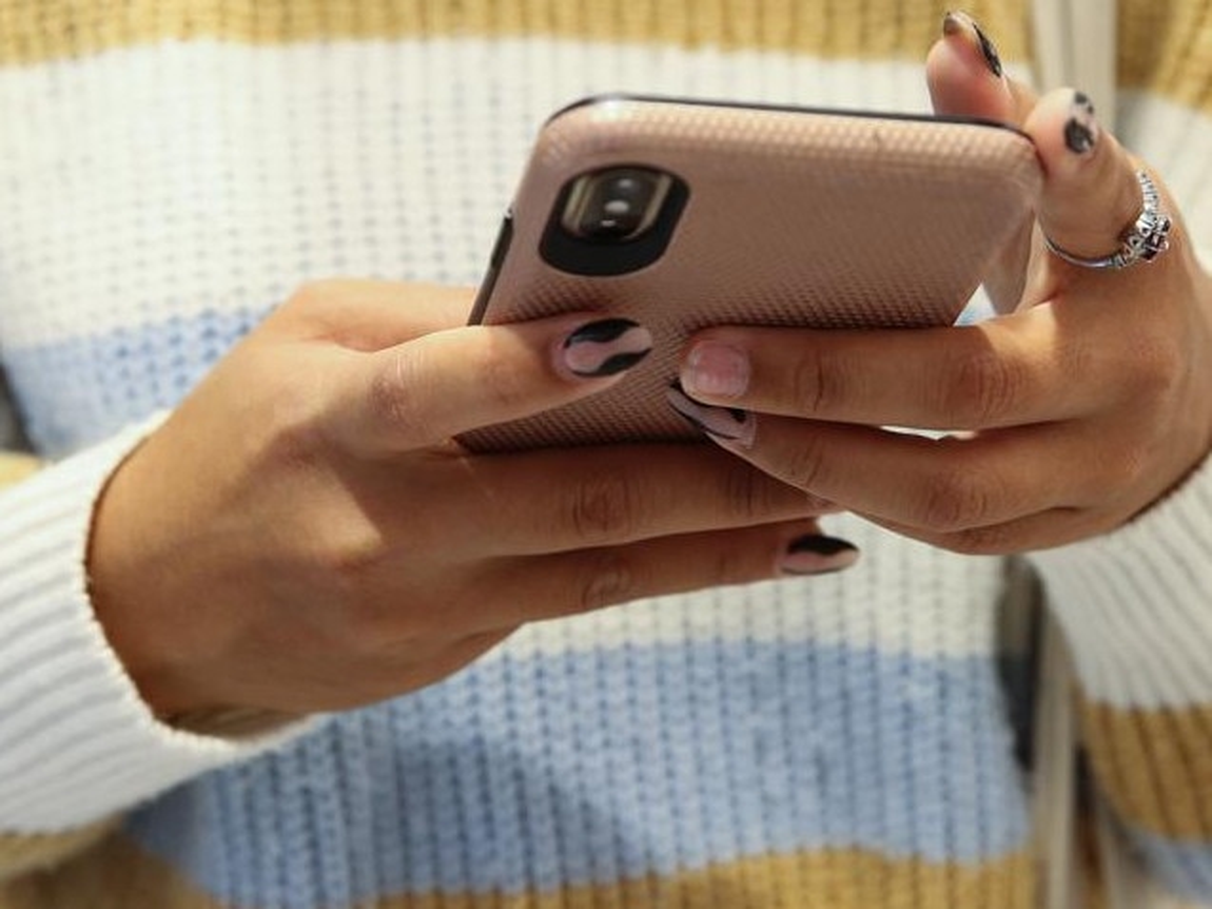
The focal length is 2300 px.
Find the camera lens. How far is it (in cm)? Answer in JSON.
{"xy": [615, 204], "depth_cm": 45.3}
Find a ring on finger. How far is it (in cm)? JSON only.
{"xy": [1133, 236], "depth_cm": 51.1}
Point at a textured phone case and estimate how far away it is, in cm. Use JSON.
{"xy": [760, 236], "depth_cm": 46.8}
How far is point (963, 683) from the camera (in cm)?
71.4
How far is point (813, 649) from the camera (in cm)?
70.8
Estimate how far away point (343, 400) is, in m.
0.53
